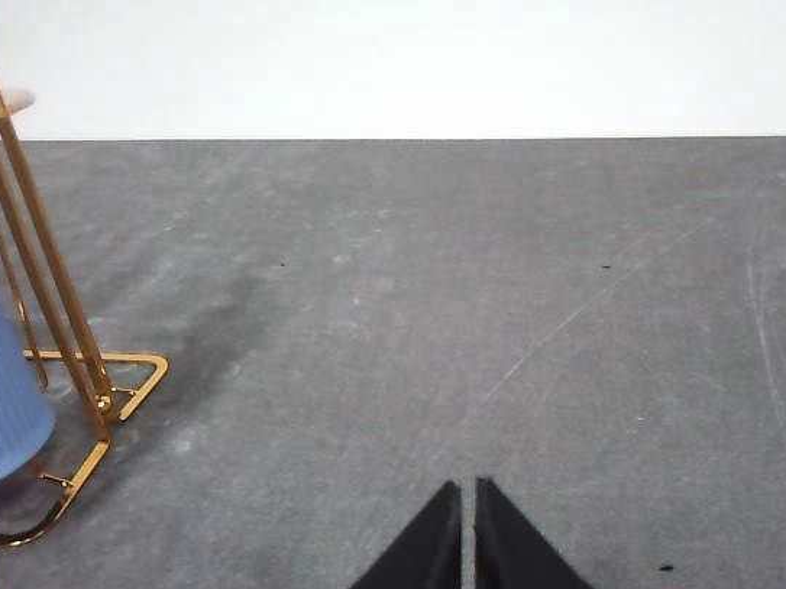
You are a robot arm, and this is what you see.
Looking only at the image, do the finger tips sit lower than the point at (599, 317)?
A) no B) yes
B)
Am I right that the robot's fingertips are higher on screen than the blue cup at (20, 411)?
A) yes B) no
B)
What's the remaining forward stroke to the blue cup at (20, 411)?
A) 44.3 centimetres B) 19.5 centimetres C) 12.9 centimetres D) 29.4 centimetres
C)
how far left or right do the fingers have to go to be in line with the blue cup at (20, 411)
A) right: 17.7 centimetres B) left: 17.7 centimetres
B)
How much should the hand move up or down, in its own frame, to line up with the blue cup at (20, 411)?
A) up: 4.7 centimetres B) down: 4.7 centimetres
B)
